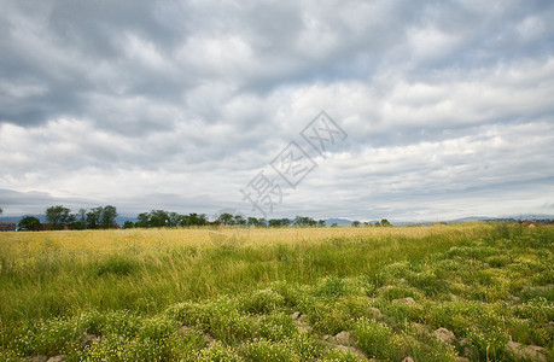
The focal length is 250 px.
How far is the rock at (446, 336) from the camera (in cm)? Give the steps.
Endpoints: (435, 329), (453, 342)
True size ≈ 34.1 cm
Size in the image = √((453 - 435)² + (342 - 329)²) = 22 px
Distance = focal length × true size / size in the image = 250 × 34.1 / 22 = 387.5 cm
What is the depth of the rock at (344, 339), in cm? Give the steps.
Endpoints: (333, 338), (354, 338)
True size ≈ 33.2 cm
Size in the image = 354 - 333 = 21 px
Distance = focal length × true size / size in the image = 250 × 33.2 / 21 = 395.2 cm
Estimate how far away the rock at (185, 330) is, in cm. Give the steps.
Endpoints: (179, 328), (192, 331)
True size ≈ 21.8 cm
Size in the image = √((192 - 179)² + (331 - 328)²) = 13 px
Distance = focal length × true size / size in the image = 250 × 21.8 / 13 = 419.2 cm
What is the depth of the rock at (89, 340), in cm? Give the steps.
Endpoints: (81, 345), (99, 338)
True size ≈ 30.6 cm
Size in the image = √((99 - 81)² + (345 - 338)²) = 19 px
Distance = focal length × true size / size in the image = 250 × 30.6 / 19 = 402.6 cm
